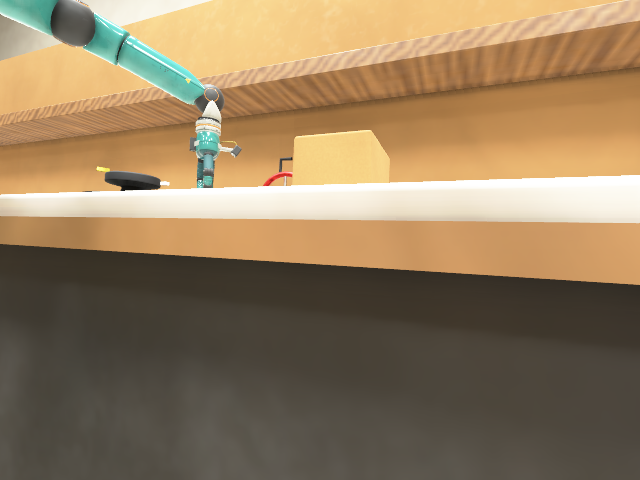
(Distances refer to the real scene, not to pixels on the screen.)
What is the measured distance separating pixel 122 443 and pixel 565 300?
2.035ft

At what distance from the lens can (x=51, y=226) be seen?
44.2 centimetres

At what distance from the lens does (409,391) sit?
1.186 feet

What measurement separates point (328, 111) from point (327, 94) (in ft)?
0.350

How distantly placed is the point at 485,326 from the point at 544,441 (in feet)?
0.372

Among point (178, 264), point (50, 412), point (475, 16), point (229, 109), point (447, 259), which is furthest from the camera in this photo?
point (229, 109)

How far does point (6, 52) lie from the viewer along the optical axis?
4.266 meters

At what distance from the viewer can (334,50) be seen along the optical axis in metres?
1.515

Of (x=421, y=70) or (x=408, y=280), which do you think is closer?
(x=408, y=280)

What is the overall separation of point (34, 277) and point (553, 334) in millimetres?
796

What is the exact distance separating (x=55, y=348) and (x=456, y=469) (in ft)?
2.109

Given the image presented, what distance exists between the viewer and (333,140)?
720 millimetres

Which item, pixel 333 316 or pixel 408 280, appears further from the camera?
pixel 333 316

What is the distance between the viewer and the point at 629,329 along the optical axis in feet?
0.971

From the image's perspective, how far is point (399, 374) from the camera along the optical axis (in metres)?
0.366

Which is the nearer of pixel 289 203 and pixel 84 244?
pixel 289 203

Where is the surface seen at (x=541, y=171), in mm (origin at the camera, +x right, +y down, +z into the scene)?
(789, -244, 1196)

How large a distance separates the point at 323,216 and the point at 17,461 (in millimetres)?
741

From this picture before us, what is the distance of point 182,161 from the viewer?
1812 mm

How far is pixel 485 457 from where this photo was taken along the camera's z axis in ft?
1.090

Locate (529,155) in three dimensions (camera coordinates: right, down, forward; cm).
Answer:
(75.7, -30.5, 121.2)

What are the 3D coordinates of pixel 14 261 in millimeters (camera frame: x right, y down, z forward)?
(-578, 41, 635)

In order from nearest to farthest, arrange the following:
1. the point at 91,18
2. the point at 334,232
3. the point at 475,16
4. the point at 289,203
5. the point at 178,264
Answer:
the point at 334,232 → the point at 289,203 → the point at 178,264 → the point at 91,18 → the point at 475,16
